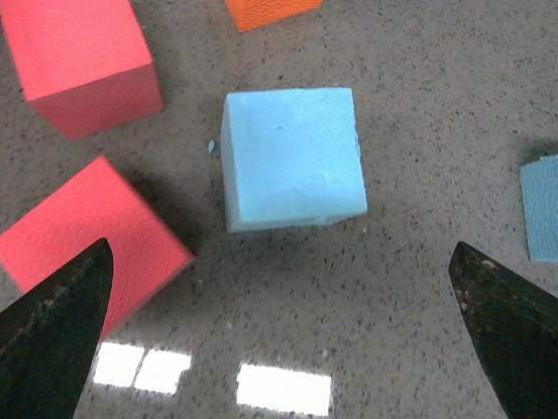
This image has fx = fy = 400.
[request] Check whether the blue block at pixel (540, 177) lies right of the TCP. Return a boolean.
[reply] True
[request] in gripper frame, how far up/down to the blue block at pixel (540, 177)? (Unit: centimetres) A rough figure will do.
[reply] Down by 5 cm.
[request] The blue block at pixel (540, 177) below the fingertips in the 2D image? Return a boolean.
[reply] False.
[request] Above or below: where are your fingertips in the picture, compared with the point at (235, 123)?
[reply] Below.
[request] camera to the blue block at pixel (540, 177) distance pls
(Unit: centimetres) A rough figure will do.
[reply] About 24 cm.
